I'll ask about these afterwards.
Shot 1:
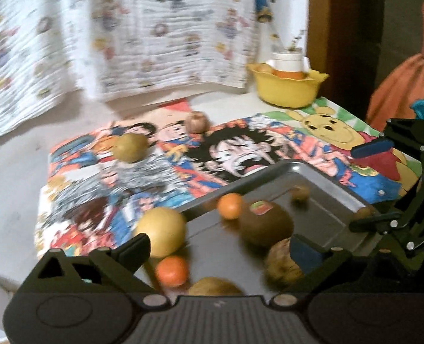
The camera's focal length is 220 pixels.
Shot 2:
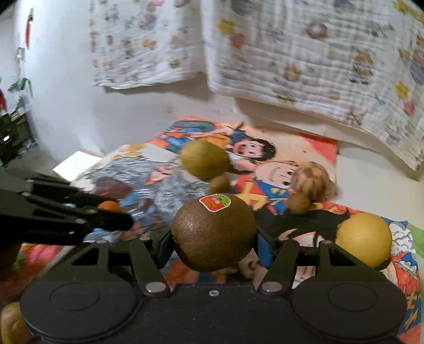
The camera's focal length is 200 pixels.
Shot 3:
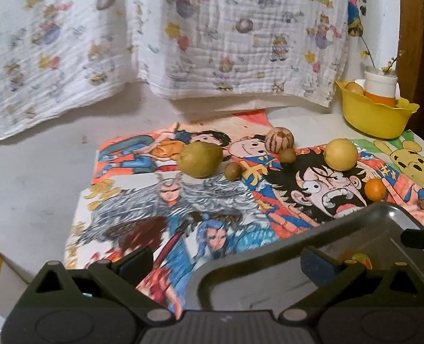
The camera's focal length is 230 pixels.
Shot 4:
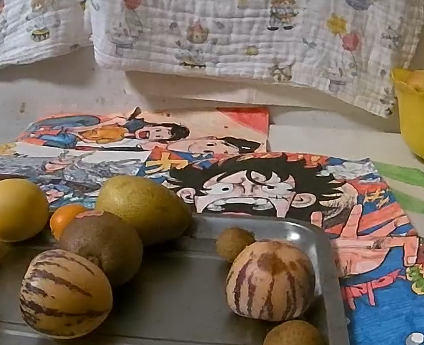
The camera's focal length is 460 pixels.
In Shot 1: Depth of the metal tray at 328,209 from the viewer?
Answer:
Around 28.4cm.
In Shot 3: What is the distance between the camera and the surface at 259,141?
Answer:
Approximately 44.3cm.
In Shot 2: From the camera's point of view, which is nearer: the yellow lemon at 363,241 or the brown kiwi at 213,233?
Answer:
Pretty sure it's the brown kiwi.
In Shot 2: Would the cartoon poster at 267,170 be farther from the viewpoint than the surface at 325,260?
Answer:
yes
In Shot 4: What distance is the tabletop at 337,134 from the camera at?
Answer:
Estimated at 64.8cm.
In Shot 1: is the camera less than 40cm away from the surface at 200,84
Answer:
no
